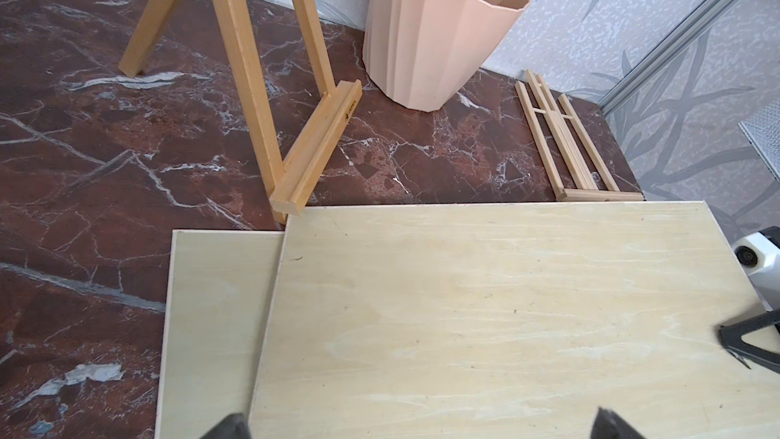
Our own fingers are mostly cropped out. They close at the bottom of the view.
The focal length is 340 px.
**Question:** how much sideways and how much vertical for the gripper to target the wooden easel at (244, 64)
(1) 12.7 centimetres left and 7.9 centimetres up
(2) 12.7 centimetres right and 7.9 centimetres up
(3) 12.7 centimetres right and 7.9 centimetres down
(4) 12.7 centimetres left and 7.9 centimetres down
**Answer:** 1

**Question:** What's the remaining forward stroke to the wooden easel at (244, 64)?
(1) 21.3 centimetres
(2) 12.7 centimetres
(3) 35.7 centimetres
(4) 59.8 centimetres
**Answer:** 1

